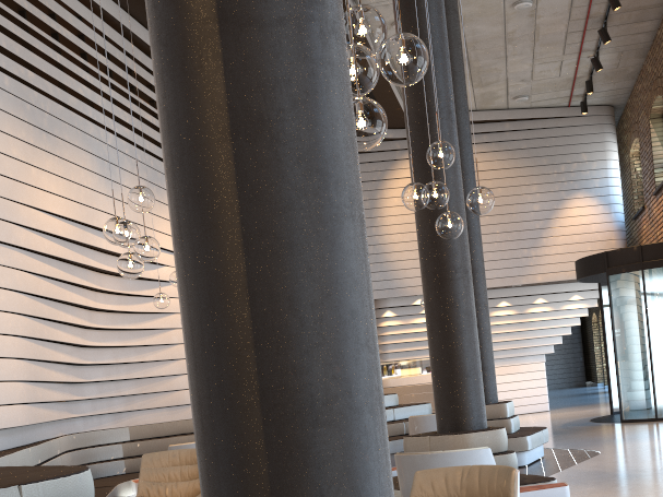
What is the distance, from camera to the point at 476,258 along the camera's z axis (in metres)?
11.4

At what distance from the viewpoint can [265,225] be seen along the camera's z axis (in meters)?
1.73

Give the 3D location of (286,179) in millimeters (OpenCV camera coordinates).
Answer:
(-78, -118, 1750)

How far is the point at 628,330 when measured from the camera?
49.7 ft

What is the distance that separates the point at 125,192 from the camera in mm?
10345

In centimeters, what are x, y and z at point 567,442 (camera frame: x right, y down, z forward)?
(319, 260, 1269)

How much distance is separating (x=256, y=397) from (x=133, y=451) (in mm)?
9600

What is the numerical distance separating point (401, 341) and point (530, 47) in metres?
6.57

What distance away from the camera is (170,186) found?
1850mm

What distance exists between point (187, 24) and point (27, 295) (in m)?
6.76

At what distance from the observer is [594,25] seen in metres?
15.3

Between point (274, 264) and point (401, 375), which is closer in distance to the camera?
point (274, 264)

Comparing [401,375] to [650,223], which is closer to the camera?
[650,223]

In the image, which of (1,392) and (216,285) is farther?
(1,392)

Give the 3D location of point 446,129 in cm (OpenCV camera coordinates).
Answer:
(83, -85, 717)

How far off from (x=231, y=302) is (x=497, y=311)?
18.9m

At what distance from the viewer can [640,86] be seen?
59.2 ft

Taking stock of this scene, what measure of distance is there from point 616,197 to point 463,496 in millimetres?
16845

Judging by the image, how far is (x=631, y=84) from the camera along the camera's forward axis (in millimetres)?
18763

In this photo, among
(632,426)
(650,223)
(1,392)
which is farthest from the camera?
(650,223)

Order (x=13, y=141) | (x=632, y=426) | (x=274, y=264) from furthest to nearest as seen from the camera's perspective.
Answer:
1. (x=632, y=426)
2. (x=13, y=141)
3. (x=274, y=264)

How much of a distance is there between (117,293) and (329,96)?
8.95 metres

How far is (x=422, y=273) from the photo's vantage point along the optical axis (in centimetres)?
716
